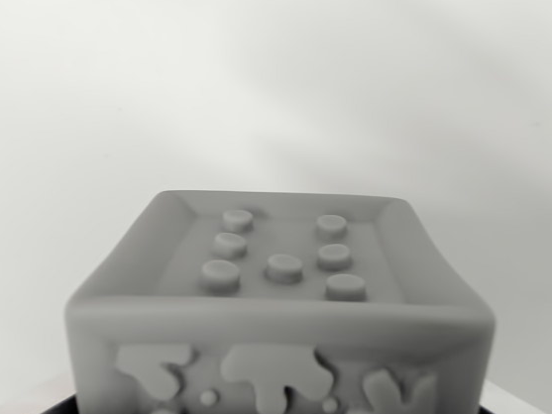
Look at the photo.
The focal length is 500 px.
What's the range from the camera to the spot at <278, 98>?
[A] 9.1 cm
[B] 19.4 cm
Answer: B
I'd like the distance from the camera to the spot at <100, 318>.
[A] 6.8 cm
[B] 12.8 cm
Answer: A
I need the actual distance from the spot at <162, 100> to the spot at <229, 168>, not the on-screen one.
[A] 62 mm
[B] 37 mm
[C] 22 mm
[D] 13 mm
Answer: B
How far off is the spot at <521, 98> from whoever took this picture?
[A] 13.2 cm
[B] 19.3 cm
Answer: B
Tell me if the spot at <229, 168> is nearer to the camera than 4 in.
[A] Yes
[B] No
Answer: B
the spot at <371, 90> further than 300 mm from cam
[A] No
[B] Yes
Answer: A
